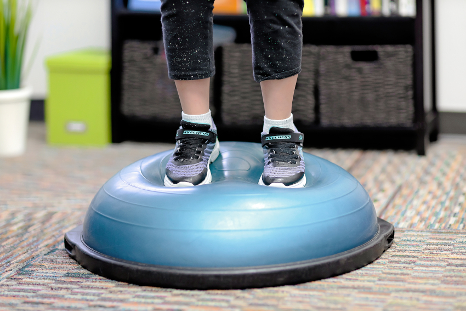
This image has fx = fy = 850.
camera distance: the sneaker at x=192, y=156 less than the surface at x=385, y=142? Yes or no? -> yes
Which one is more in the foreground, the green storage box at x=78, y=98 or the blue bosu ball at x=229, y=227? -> the blue bosu ball
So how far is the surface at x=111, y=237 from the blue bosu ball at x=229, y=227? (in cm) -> 23.9 cm
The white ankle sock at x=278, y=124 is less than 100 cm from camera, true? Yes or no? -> no
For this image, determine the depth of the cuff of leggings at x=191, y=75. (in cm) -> 177.5 cm
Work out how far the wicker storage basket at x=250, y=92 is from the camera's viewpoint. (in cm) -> 281.2 cm
